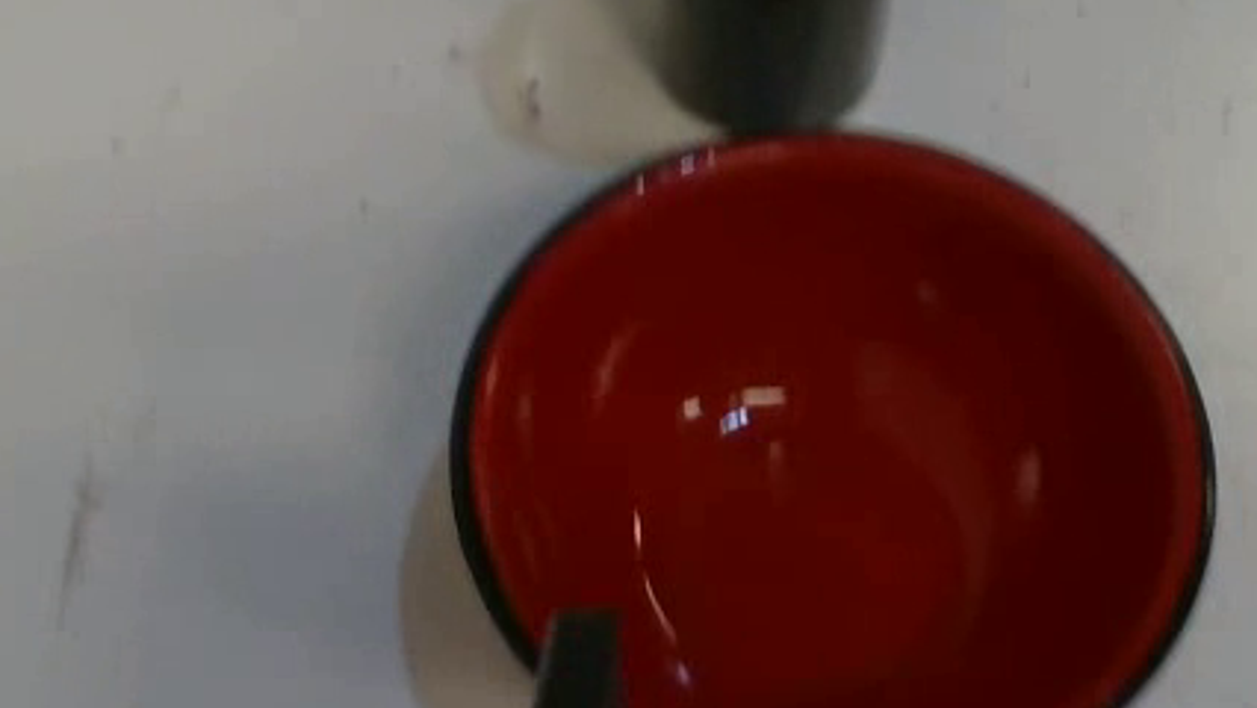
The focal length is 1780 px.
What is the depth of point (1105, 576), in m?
0.368
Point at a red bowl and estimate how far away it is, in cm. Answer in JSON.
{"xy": [824, 408], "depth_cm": 42.5}
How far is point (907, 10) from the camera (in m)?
0.501
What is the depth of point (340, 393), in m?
0.435
